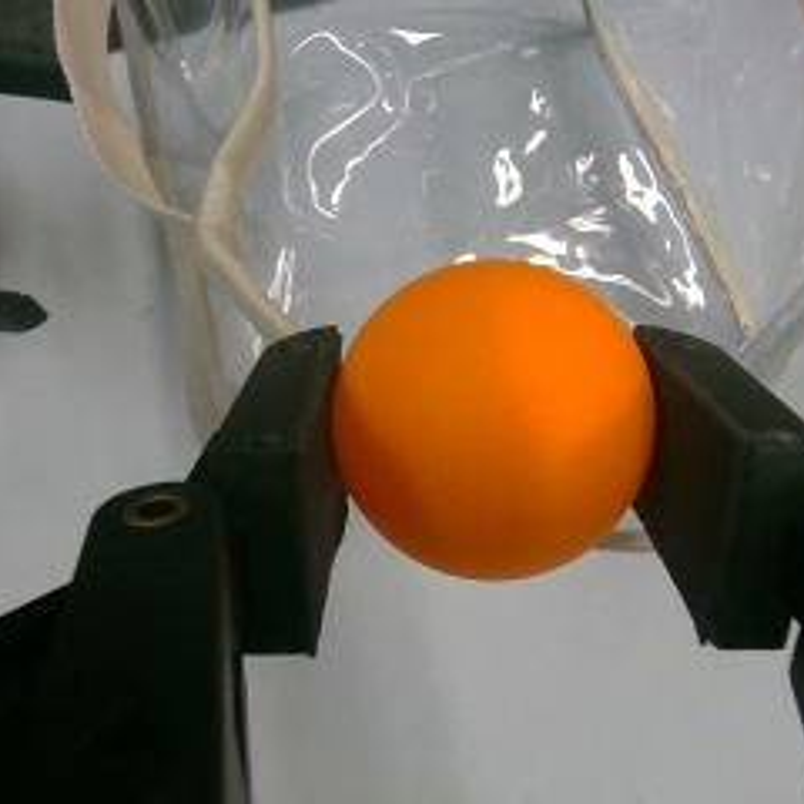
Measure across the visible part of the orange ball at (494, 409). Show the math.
Physical size: about 4.3 cm
Edges: (476, 579), (511, 262)
Apparent size = sqrt((511 - 476)^2 + (579 - 262)^2) = 319 px
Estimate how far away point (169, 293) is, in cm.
35.4
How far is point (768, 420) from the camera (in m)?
0.079
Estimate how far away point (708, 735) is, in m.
0.297
